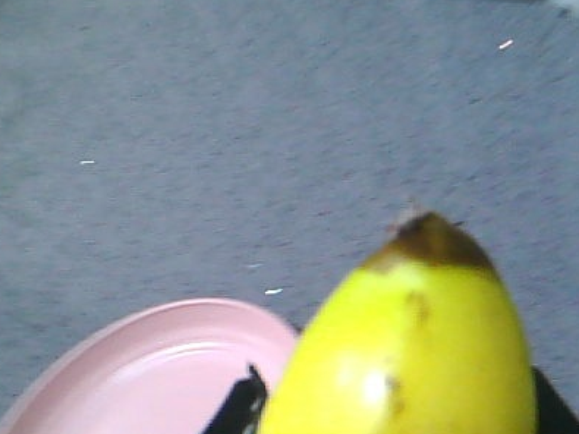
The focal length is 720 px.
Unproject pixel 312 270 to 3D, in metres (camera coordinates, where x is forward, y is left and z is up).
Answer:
(0.450, -0.015, -0.034)

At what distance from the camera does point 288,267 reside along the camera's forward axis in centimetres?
46.0

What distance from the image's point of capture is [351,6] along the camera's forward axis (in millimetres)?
632

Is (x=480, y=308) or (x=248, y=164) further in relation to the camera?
(x=248, y=164)

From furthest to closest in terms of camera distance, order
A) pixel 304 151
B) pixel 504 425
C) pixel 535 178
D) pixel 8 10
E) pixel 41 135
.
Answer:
pixel 8 10, pixel 41 135, pixel 304 151, pixel 535 178, pixel 504 425

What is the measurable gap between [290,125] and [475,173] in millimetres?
164

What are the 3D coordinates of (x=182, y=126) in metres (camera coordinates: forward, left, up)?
(0.613, 0.088, 0.075)

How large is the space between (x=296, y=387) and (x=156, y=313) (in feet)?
1.192

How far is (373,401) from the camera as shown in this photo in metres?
0.081

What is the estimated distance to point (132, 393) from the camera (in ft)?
1.432

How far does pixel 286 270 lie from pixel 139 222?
14.6 centimetres

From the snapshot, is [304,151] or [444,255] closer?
[444,255]

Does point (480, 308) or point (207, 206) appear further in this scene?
point (207, 206)

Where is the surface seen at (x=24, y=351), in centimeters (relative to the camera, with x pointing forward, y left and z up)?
(50.7, 17.8, -9.1)

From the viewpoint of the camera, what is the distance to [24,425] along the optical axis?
42.7cm

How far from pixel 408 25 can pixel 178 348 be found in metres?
0.319

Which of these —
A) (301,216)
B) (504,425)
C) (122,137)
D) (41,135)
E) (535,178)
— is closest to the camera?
(504,425)

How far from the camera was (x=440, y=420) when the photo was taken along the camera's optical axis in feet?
0.260

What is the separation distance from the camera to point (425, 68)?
1.770 ft

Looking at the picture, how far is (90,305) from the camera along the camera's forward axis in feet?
1.674

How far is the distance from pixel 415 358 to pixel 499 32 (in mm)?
495

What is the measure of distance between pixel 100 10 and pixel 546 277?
0.615m

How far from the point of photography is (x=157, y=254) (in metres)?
0.518
